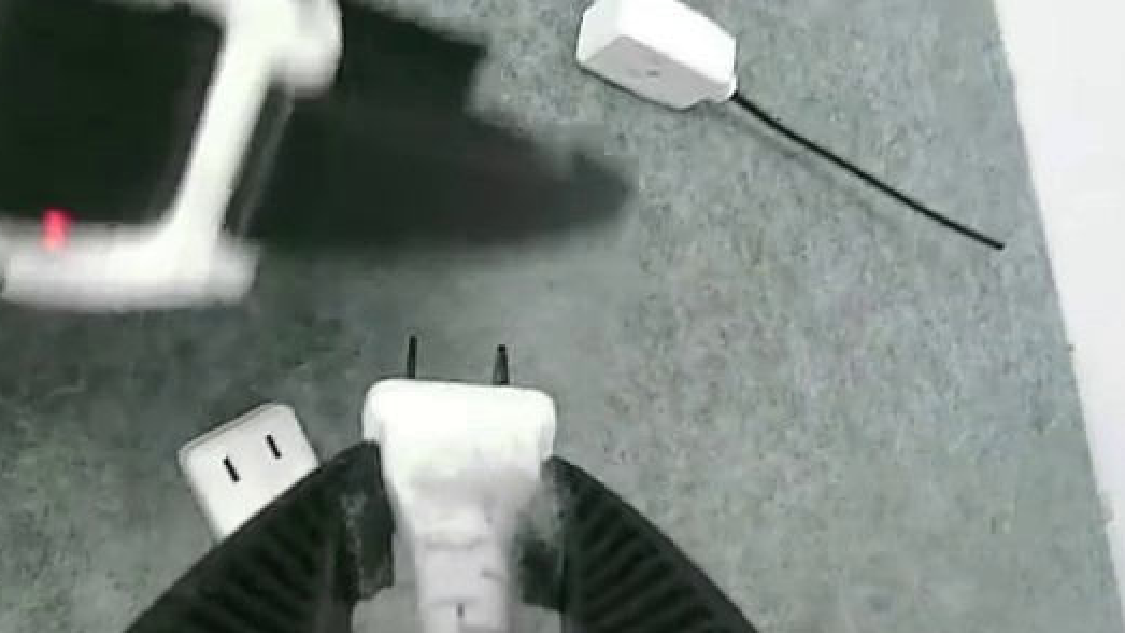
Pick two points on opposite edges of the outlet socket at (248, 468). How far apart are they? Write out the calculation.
Physical size ≈ 3.4 cm
Edge pixels: (193, 496), (307, 439)
Apparent size = √((307 - 193)² + (496 - 439)²) = 127 px
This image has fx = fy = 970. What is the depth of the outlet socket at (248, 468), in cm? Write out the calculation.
Depth = focal length · physical size / apparent size = 970 · 3.4 / 127 = 26.0 cm
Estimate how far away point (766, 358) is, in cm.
36.0
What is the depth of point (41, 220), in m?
0.110
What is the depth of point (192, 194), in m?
0.113
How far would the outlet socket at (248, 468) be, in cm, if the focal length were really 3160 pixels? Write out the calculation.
Depth = focal length · physical size / apparent size = 3160 · 3.4 / 127 = 84.6 cm
